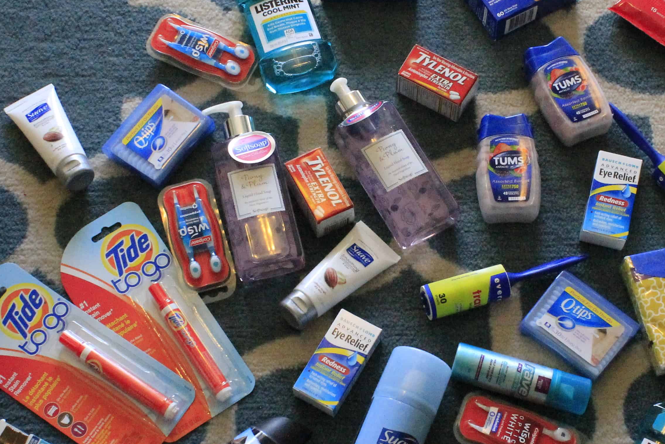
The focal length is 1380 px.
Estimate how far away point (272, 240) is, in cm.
129.9
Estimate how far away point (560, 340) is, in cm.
127.6
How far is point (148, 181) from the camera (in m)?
1.344
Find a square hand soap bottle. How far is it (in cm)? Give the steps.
Pixel: (255, 199)
Edges: (230, 102), (274, 277)
Span in pixels = √((274 - 230)² + (277 - 102)²) = 180 px
Physical span ≈ 17.1 cm
Distance from the camera = focal length × physical span / span in pixels = 1380 × 17.1 / 180 = 131.1 cm
